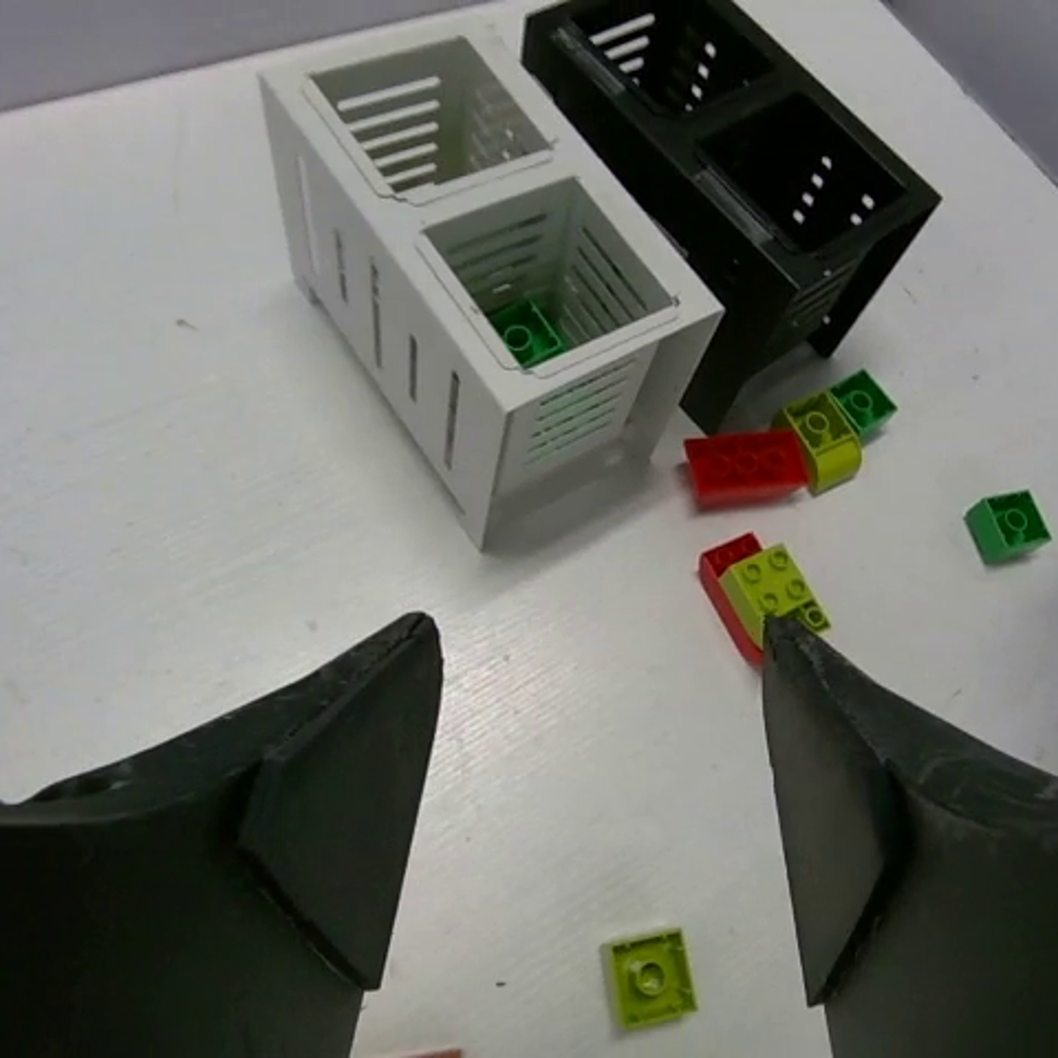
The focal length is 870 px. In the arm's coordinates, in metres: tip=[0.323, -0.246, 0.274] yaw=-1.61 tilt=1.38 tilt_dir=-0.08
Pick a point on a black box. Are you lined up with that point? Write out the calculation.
Black box: pixel (682, 133)
Going straight down, the gripper lands at: (485, 849)
Error right in the picture ≈ 0.053 m
Error up in the picture ≈ 0.289 m
Picture right, in the arm's axes = (cos(yaw), sin(yaw)) = (cos(-1.61), sin(-1.61)) = (-0.039, -0.999)
Picture up, in the arm's axes = (-sin(yaw), cos(yaw)) = (0.999, -0.039)
Move = error right × picture right + error up × picture up = 0.053 × (-0.039, -0.999) + 0.289 × (0.999, -0.039) = (0.287, -0.064) m
Target = tip + move = (0.323, -0.246) + (0.287, -0.064) = (0.610, -0.310) m
Length of the move = √(0.287² + (-0.064)²) = 0.294 m
Lined up (within 0.02 m)? 0.294 ≥ 0.02, so no
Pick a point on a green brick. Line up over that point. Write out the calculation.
Green brick: pixel (1006, 527)
Going straight down, the gripper lands at: (485, 849)
Error right in the picture ≈ 0.269 m
Error up in the picture ≈ 0.176 m
Picture right, in the arm's axes = (cos(yaw), sin(yaw)) = (cos(-1.61), sin(-1.61)) = (-0.039, -0.999)
Picture up, in the arm's axes = (-sin(yaw), cos(yaw)) = (0.999, -0.039)
Move = error right × picture right + error up × picture up = 0.269 × (-0.039, -0.999) + 0.176 × (0.999, -0.039) = (0.165, -0.276) m
Target = tip + move = (0.323, -0.246) + (0.165, -0.276) = (0.488, -0.522) m
Length of the move = √(0.165² + (-0.276)²) = 0.322 m
Already lined up (within 0.02 m)? 0.322 ≥ 0.02, so no
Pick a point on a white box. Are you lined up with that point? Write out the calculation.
White box: pixel (441, 197)
Going straight down, the gripper lands at: (485, 849)
Error right in the picture ≈ -0.048 m
Error up in the picture ≈ 0.225 m
Picture right, in the arm's axes = (cos(yaw), sin(yaw)) = (cos(-1.61), sin(-1.61)) = (-0.039, -0.999)
Picture up, in the arm's axes = (-sin(yaw), cos(yaw)) = (0.999, -0.039)
Move = error right × picture right + error up × picture up = -0.048 × (-0.039, -0.999) + 0.225 × (0.999, -0.039) = (0.227, 0.039) m
Target = tip + move = (0.323, -0.246) + (0.227, 0.039) = (0.550, -0.207) m
Length of the move = √(0.227² + 0.039²) = 0.230 m
Lined up (within 0.02 m)? 0.230 ≥ 0.02, so no
